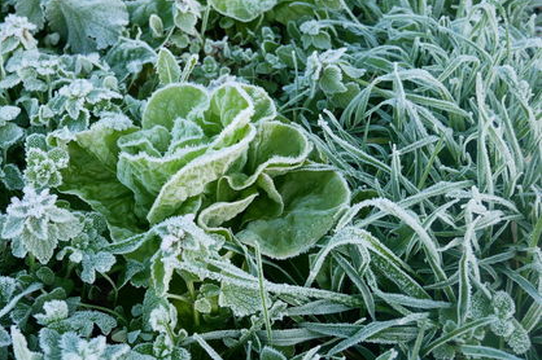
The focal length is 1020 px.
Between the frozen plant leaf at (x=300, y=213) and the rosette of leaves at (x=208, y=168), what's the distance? About 9.7 cm.
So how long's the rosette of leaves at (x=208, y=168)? About 23.2 cm.
